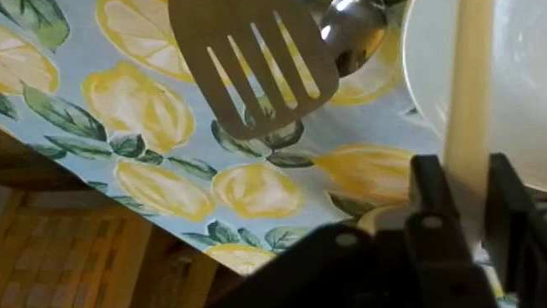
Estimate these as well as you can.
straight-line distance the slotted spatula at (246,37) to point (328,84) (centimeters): 4.3
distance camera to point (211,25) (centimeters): 27.7
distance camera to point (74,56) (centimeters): 35.0
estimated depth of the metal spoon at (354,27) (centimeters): 26.4
